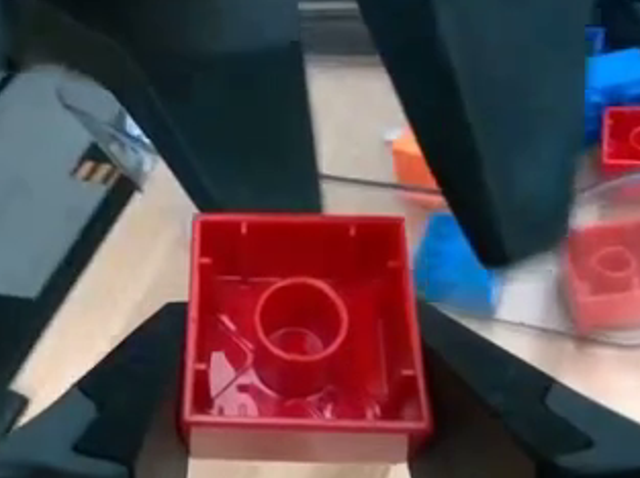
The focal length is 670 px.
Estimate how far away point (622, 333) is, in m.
0.24
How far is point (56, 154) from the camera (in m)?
1.88
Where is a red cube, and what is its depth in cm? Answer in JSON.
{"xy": [303, 336], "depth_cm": 9.7}
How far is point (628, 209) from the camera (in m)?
0.27
